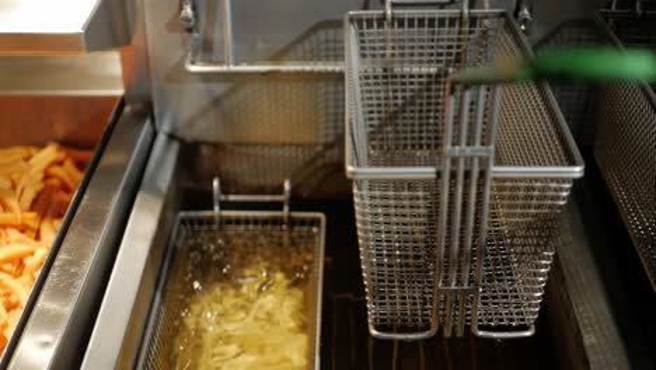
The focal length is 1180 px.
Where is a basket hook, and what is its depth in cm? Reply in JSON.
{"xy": [216, 199], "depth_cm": 116.7}
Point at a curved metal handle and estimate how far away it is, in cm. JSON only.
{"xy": [250, 199], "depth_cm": 117.4}
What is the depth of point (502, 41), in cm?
105.3
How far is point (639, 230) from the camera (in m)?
1.011
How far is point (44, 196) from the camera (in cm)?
112.8
